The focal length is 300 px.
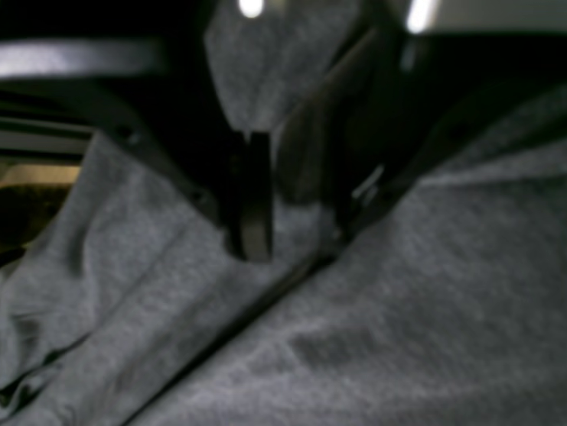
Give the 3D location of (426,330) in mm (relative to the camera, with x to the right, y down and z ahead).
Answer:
(53, 44, 115)

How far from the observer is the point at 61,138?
0.876 feet

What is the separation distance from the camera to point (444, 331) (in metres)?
0.113

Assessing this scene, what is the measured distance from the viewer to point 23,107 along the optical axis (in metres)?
0.233

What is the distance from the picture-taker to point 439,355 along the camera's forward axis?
0.114 meters

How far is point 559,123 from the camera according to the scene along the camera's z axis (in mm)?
93

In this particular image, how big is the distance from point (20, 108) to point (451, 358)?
303mm

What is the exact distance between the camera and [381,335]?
0.120m

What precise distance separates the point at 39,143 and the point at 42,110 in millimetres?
31

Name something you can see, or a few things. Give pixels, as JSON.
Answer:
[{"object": "T-shirt", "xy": [445, 295]}]

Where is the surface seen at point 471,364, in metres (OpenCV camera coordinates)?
(0.066, 0.054, 0.111)

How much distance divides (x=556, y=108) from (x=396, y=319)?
8.6 cm

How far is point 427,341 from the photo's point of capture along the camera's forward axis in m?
0.115

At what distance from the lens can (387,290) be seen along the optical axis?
118mm
